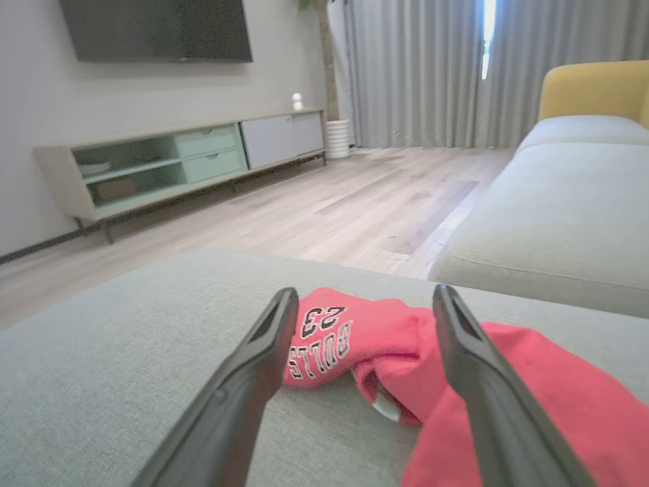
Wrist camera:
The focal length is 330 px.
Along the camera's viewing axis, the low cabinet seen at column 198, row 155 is 2.15 m out.
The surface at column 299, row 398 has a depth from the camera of 0.24 m.
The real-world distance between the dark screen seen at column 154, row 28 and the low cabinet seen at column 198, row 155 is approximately 0.78 m.
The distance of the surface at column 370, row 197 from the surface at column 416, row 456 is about 1.99 m.
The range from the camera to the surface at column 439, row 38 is 3.18 m.
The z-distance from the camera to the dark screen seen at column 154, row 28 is 2.13 m.
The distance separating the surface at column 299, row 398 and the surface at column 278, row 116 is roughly 2.59 m.
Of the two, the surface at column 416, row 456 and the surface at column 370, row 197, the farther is the surface at column 370, row 197.
